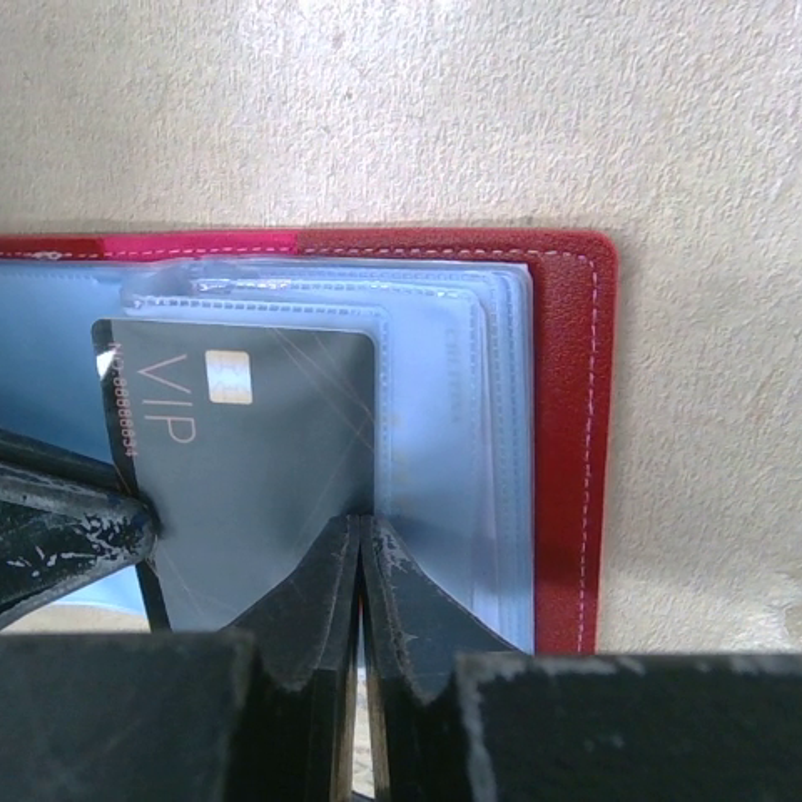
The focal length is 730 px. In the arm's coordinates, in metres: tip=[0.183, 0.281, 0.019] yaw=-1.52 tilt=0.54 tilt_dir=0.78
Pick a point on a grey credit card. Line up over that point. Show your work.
Grey credit card: pixel (241, 401)
Spot straight below the gripper: (385, 506)
Offset right in the image ≈ -0.024 m
Offset up in the image ≈ 0.027 m
Image right, in the arm's axes = (cos(yaw), sin(yaw)) = (cos(-1.52), sin(-1.52)) = (0.051, -0.999)
Image up, in the arm's axes = (-sin(yaw), cos(yaw)) = (0.999, 0.051)
Move = offset right × image right + offset up × image up = -0.024 × (0.051, -0.999) + 0.027 × (0.999, 0.051) = (0.026, 0.025) m
New position = tip + move = (0.183, 0.281) + (0.026, 0.025) = (0.209, 0.306) m
Length of the move = √(0.026² + 0.025²) = 0.036 m
Lined up to begin with (within 0.02 m)? 0.036 ≥ 0.02, so no
